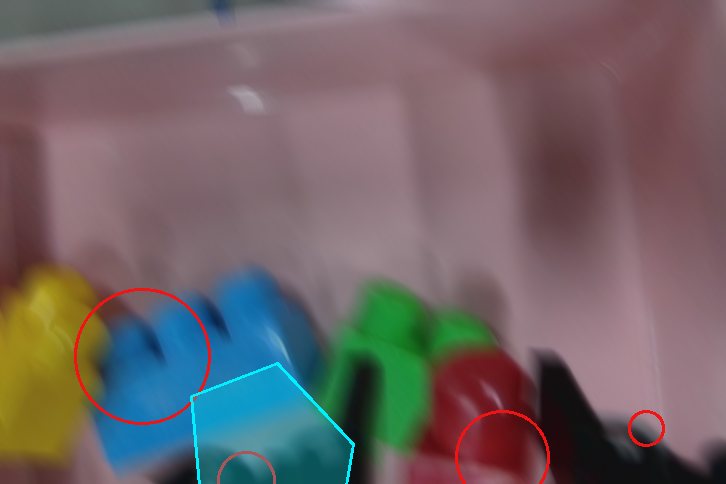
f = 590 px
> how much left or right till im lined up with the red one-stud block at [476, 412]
Maybe 0.004 m right.
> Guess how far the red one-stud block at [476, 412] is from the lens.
Looks like 0.146 m.
